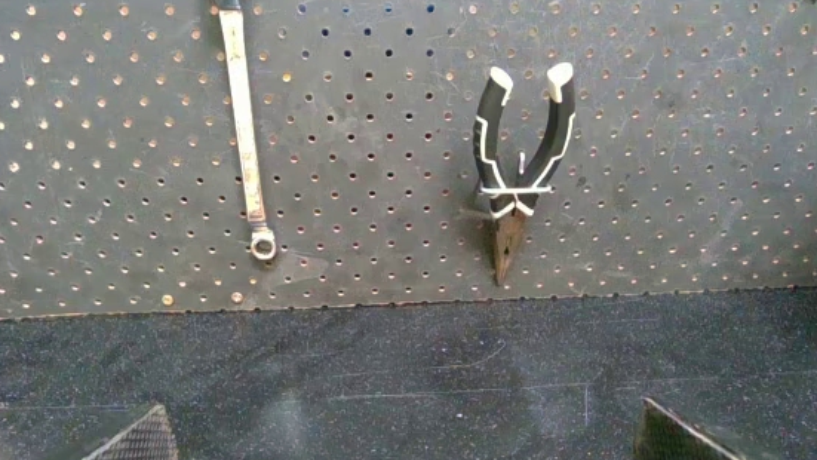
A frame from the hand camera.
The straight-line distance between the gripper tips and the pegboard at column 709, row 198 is 14.2 in.
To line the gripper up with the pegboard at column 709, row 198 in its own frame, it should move 8.6 in to the right and 1.9 in down.
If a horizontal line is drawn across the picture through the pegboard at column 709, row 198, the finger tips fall below it.
